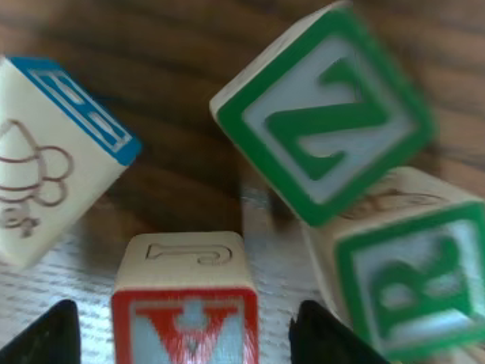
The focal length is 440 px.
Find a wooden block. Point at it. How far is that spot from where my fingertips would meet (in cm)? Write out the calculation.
Where the fingertips would meet: at (178, 327), depth ≈ 9.5 cm
Wooden block: at (184, 295), depth ≈ 8.6 cm
Ahead = object depth − fingertip depth = 8.6 − 9.5 = -0.9 cm
Right of the fingertips ≈ 0.1 cm
Down from the fingertips ≈ -1.0 cm
Straight-line distance = √(ahead² + right² + down²) = √((-0.9)² + 0.1² + (-1.0)²) = 1.3 cm
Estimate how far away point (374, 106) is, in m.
0.08
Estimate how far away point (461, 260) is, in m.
0.08
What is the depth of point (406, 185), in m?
0.10
